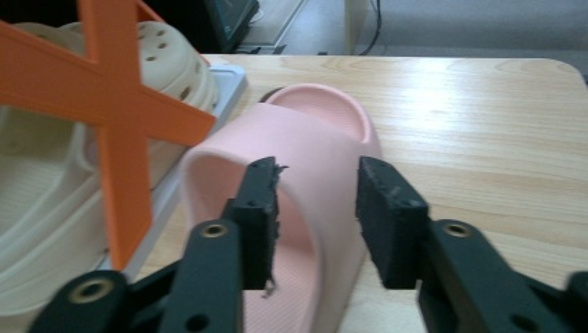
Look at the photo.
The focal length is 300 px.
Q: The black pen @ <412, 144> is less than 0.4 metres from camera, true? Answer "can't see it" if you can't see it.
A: can't see it
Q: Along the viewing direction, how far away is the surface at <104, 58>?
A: 0.156 metres.
